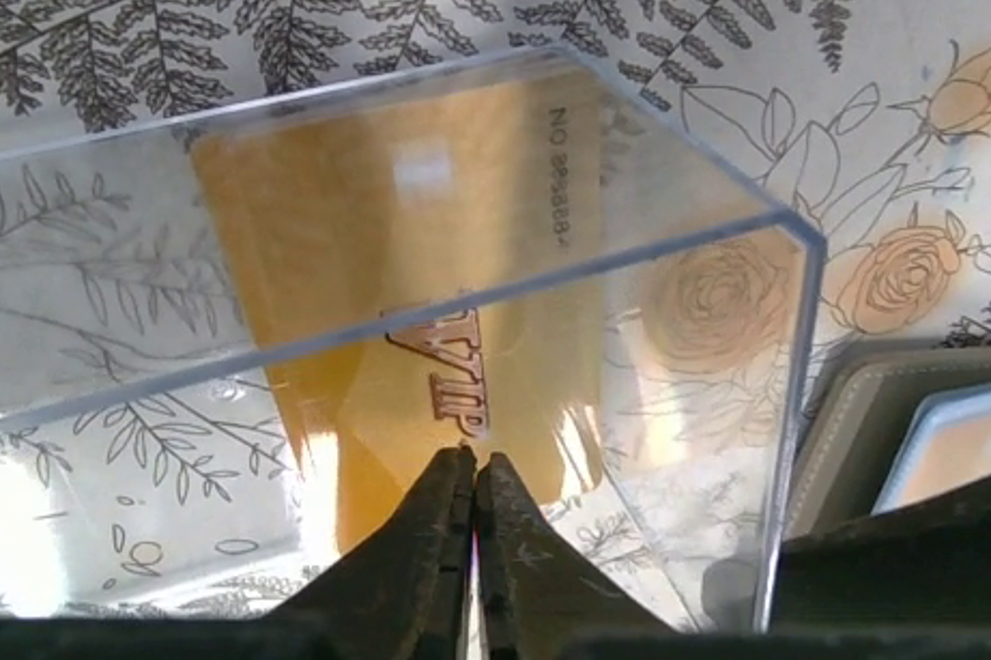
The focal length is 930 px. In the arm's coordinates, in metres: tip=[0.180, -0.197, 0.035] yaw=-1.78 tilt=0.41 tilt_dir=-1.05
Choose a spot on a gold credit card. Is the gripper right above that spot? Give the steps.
Gold credit card: at (388, 207)
Where the gripper would land: (441, 406)
Gap right in the picture ~ -0.006 m
Gap up in the picture ~ 0.037 m
Picture right, in the arm's axes = (cos(yaw), sin(yaw)) = (cos(-1.78), sin(-1.78)) = (-0.208, -0.978)
Picture up, in the arm's axes = (-sin(yaw), cos(yaw)) = (0.978, -0.208)
Move = gap right * picture right + gap up * picture up = -0.006 * (-0.208, -0.978) + 0.037 * (0.978, -0.208) = (0.037, -0.002) m
Goal = tip + move = (0.180, -0.197) + (0.037, -0.002) = (0.217, -0.199) m
Distance to move = sqrt(0.037**2 + (-0.002)**2) = 0.037 m
Lined up (within 0.02 m)? 0.037 >= 0.02, so no
